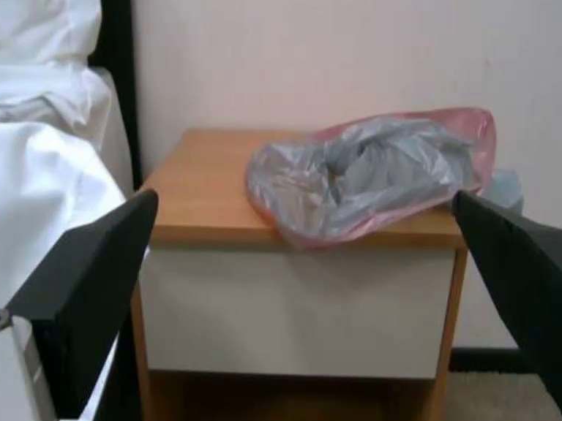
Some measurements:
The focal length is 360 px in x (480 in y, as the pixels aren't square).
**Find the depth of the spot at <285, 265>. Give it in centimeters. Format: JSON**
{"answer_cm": 39.5}

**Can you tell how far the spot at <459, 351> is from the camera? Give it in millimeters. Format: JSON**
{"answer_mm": 836}

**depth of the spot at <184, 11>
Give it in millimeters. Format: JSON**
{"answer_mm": 617}

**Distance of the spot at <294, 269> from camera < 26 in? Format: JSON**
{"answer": true}

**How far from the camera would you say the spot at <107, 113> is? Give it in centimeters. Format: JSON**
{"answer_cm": 48.0}

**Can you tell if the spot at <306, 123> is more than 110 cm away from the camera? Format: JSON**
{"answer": false}

